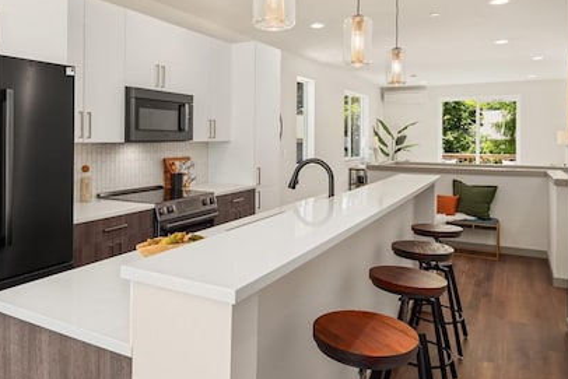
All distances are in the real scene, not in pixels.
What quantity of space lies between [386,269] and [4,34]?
2204mm

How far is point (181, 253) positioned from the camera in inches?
48.9

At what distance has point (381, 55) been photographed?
6.72m

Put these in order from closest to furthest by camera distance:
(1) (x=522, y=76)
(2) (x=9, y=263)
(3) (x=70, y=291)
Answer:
(3) (x=70, y=291), (2) (x=9, y=263), (1) (x=522, y=76)

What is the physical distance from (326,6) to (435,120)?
24.4ft

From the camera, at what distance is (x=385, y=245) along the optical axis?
10.1 ft

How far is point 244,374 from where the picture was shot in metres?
1.08

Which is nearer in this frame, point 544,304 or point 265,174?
point 544,304

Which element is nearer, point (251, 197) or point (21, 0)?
point (21, 0)

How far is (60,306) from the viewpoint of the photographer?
1.41 meters

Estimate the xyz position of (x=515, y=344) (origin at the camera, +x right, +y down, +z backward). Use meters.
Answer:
(1.48, 0.99, -3.23)

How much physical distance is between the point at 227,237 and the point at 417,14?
4032 mm

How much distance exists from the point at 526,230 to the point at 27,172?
521cm

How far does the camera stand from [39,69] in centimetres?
234

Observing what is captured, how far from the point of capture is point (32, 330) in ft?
4.56

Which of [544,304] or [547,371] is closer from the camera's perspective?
[547,371]

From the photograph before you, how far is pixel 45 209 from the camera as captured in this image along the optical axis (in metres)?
2.44

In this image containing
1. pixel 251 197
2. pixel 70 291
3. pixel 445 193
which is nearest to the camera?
pixel 70 291

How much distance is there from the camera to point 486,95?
34.5 ft

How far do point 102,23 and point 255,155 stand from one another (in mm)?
1970

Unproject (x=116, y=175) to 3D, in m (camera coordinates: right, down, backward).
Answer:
(-1.36, -0.12, -3.79)

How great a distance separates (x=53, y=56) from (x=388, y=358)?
2.28 m

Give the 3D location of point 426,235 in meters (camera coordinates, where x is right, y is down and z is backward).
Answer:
(0.94, 0.30, -3.24)
